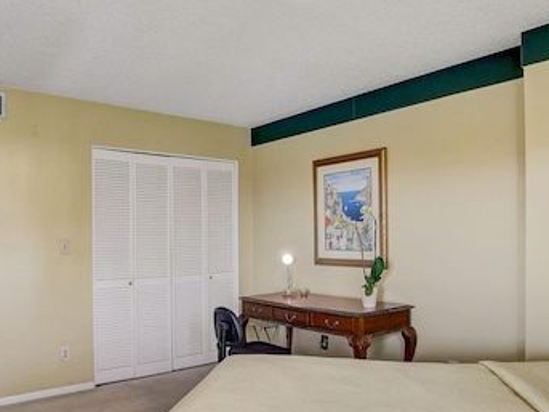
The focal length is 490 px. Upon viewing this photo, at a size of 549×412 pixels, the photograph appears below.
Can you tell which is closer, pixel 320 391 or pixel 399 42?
pixel 320 391

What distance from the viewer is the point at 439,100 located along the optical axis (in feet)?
11.9

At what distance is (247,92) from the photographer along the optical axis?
399 cm

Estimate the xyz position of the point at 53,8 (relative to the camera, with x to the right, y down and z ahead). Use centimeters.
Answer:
(-112, -99, 244)

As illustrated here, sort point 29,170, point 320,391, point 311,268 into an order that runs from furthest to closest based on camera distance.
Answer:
point 311,268
point 29,170
point 320,391

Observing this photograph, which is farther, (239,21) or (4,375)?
(4,375)

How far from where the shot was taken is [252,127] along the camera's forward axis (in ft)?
17.2

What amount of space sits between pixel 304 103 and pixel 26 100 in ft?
7.61

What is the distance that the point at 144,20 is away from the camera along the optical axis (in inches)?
103

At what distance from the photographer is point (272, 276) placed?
493cm

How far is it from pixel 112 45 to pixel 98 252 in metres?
1.92

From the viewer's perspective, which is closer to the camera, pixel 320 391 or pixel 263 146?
pixel 320 391

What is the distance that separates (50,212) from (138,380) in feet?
5.50

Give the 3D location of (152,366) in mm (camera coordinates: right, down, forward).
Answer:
(-1151, 1509, 4422)

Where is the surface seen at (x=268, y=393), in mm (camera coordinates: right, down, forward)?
(-27, 691, 1760)

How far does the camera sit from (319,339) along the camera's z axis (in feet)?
14.6

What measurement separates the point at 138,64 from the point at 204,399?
240cm

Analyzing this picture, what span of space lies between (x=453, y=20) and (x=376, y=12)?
1.50 ft

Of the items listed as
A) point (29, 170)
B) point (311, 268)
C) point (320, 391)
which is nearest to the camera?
point (320, 391)

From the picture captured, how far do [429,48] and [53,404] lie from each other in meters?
3.68

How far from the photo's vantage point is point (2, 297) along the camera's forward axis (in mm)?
3592

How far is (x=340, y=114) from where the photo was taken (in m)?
4.32

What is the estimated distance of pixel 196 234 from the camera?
4823 mm
